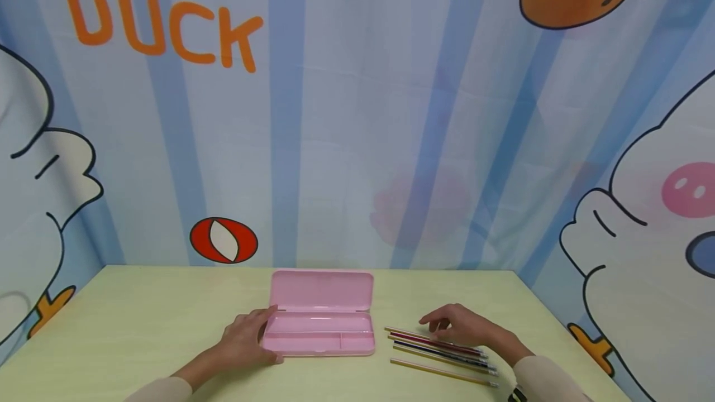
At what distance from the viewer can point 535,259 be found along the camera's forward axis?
709 mm

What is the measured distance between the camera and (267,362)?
1.527ft

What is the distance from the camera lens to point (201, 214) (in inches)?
23.56

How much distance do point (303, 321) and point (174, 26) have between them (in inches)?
22.59

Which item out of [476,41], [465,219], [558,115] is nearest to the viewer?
[476,41]

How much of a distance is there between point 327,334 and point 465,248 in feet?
1.374

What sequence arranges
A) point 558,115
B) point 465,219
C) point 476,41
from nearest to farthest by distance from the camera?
point 476,41 → point 558,115 → point 465,219

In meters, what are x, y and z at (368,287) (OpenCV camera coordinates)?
(0.019, 0.194, 0.589)

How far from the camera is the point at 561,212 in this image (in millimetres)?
641

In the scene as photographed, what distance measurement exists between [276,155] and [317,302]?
327 millimetres

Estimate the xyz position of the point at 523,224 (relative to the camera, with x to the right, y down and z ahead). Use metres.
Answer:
(0.407, 0.064, 0.715)

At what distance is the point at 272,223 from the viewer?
0.626 metres

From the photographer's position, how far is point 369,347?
0.520 meters

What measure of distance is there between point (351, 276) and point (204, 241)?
333mm

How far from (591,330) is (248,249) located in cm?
73.4

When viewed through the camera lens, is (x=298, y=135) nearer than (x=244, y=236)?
Yes

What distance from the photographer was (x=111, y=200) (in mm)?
565

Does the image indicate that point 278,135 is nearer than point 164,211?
Yes

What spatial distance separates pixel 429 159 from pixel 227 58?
40.6 centimetres

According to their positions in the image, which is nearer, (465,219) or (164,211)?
(164,211)

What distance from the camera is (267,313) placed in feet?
1.762

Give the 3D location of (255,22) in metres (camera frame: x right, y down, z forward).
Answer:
(-0.157, -0.301, 0.440)

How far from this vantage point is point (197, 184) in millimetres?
561
